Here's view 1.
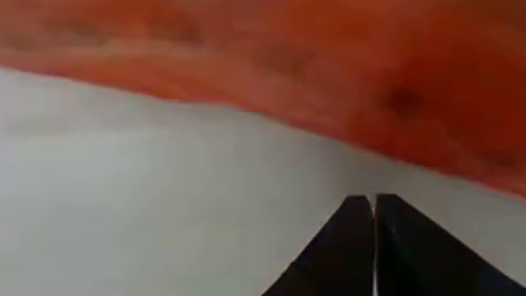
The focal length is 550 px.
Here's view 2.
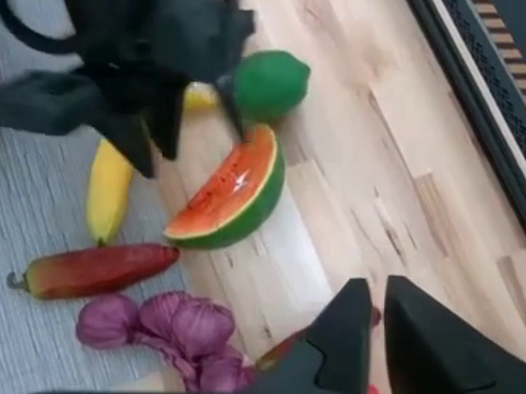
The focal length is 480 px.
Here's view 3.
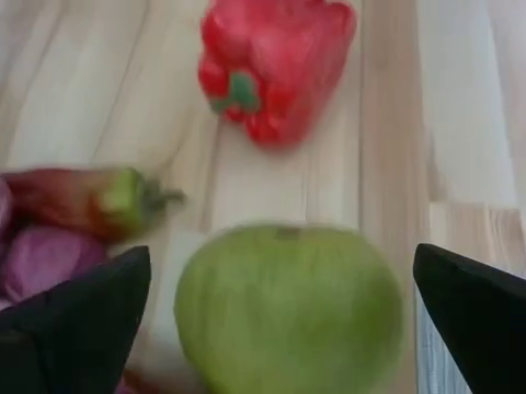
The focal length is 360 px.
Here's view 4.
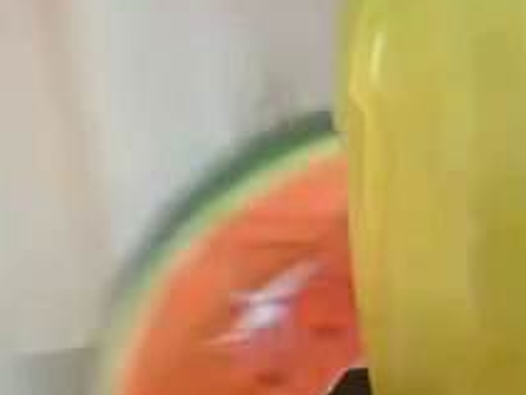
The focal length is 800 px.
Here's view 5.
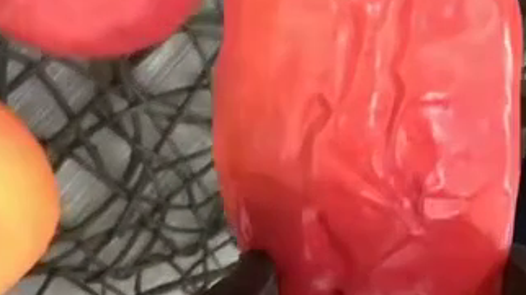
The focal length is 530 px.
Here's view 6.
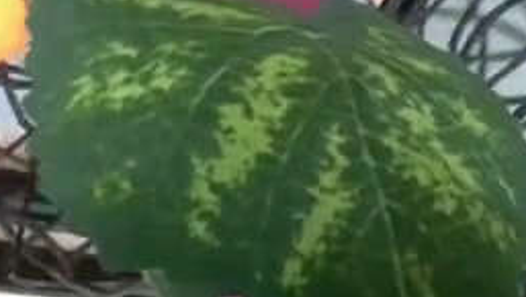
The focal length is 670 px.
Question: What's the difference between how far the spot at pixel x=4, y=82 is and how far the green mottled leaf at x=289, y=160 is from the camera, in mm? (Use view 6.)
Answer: 219

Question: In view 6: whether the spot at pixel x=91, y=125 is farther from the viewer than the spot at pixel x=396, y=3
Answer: No

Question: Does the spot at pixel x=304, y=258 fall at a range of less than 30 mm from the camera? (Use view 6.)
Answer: No

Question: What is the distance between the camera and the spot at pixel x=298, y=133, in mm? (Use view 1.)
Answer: 114

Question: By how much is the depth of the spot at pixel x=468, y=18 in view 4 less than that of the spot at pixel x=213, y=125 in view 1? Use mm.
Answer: 37

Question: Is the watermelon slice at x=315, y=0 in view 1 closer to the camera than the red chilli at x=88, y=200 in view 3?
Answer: Yes

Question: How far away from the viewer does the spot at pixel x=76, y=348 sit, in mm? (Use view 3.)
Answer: 68

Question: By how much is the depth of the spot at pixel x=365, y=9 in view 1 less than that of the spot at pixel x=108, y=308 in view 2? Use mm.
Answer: 303

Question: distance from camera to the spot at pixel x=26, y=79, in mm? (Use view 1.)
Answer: 124

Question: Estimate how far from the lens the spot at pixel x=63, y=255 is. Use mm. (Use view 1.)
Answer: 130

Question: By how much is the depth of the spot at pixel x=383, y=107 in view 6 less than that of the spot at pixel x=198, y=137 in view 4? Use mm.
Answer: 161

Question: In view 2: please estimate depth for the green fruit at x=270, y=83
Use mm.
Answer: 464

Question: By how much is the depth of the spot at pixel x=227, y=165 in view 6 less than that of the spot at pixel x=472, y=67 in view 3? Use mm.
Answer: 138

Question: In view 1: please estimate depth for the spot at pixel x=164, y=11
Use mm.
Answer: 113

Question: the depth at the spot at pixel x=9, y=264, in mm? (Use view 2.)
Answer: 458

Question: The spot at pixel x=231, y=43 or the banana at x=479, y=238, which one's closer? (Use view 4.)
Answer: banana at x=479, y=238

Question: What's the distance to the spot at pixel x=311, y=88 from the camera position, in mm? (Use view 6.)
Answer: 76

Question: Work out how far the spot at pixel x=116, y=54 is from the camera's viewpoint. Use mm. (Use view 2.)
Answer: 304

